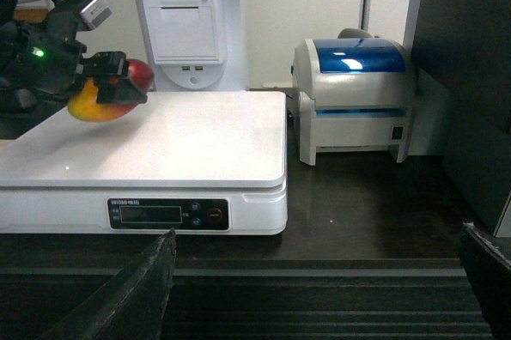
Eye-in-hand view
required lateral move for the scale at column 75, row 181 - Left
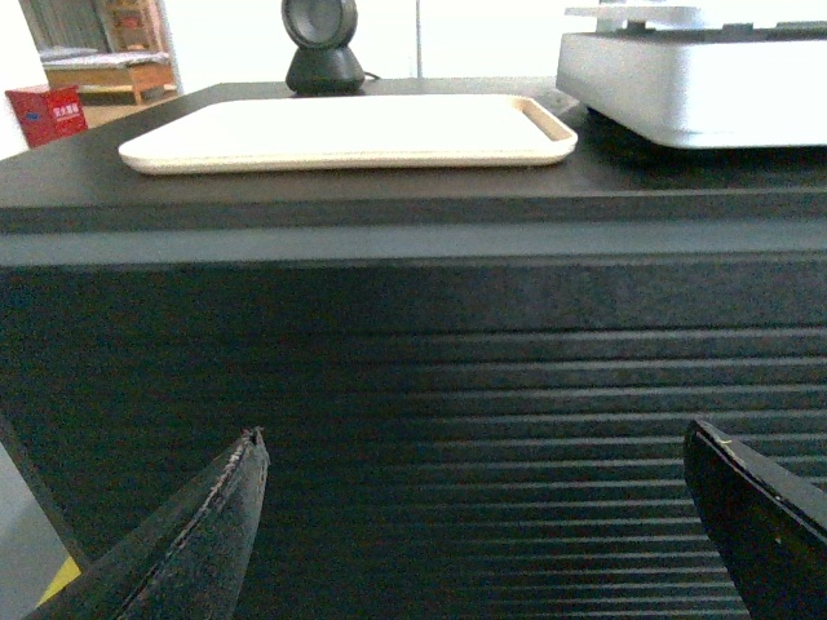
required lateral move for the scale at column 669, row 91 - Right
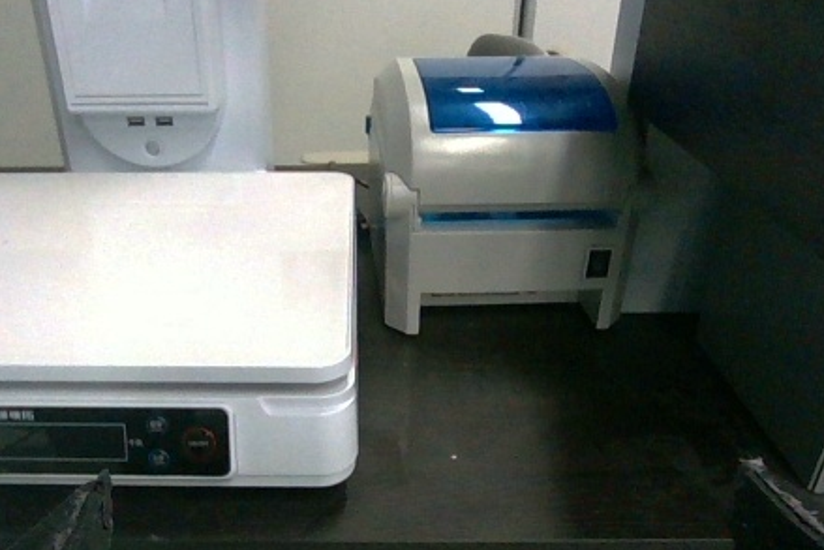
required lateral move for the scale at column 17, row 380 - Left
